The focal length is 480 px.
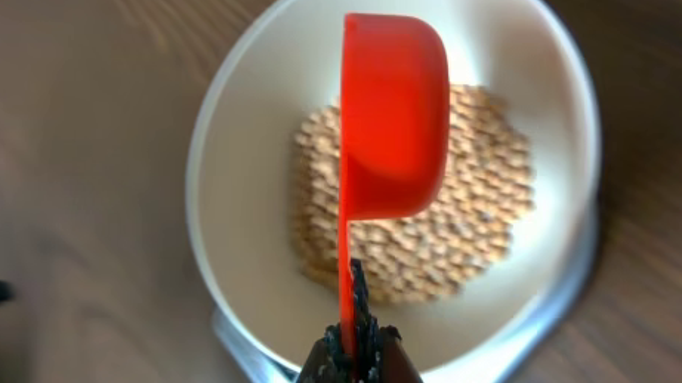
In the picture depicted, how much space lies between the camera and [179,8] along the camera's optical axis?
41.5 cm

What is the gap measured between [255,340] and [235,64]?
4.89 inches

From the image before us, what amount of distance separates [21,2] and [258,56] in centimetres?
49.6

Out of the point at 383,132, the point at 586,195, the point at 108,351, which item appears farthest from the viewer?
the point at 108,351

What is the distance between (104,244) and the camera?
0.407m

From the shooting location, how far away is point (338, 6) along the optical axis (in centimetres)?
21.3

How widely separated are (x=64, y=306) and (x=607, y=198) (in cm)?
42.9

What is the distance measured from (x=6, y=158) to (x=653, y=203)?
0.583m

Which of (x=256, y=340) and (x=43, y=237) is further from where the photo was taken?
(x=43, y=237)

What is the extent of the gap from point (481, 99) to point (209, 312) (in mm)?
233

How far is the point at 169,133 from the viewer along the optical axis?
0.392m

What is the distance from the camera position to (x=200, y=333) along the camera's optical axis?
13.34 inches

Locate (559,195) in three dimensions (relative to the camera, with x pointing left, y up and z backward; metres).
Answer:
(-0.086, -0.002, -0.188)

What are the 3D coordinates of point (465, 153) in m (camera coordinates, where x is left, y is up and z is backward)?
(-0.058, 0.018, -0.223)

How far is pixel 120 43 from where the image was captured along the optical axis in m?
0.448

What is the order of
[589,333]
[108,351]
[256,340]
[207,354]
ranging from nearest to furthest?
[256,340] → [589,333] → [207,354] → [108,351]

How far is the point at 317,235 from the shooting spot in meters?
0.250

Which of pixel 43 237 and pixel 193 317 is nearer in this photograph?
pixel 193 317

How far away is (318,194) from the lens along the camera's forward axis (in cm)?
25.3

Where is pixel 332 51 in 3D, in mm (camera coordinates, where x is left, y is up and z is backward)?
(4, 68, -234)

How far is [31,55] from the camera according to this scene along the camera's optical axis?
524 millimetres

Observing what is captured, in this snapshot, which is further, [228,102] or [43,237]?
[43,237]

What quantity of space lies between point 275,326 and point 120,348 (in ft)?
0.777
